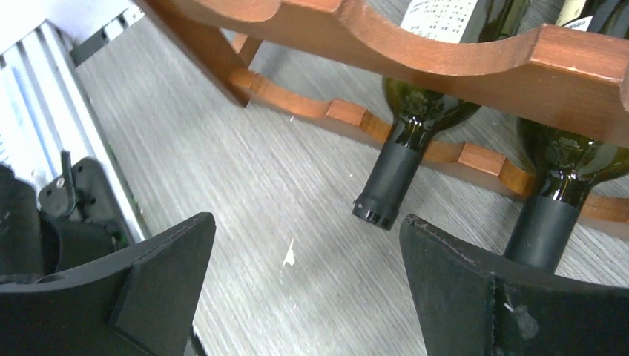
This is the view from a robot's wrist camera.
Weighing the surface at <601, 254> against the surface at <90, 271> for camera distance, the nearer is the surface at <90, 271>.
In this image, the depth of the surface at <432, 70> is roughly thirteen centimetres.
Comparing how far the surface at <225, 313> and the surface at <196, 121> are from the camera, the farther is the surface at <196, 121>.
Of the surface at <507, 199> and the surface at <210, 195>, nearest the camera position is the surface at <507, 199>.
